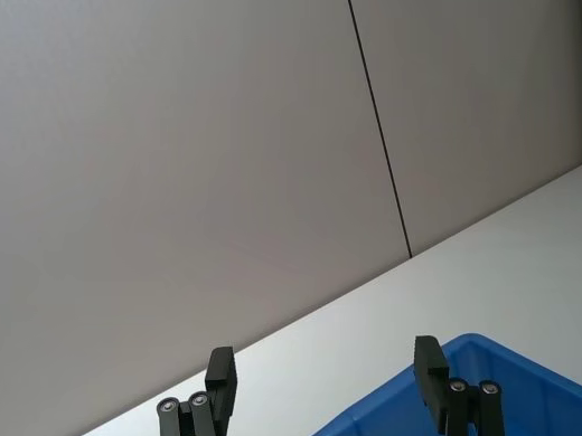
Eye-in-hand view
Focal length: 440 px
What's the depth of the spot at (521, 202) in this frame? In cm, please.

70.8 centimeters.

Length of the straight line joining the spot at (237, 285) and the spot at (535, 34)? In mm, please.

590 millimeters.

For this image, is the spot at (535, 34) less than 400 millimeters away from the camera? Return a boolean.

False

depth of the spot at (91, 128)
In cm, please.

44.5 centimeters.

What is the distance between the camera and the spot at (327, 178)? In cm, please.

57.1 centimeters.

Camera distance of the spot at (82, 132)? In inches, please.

17.4 inches.

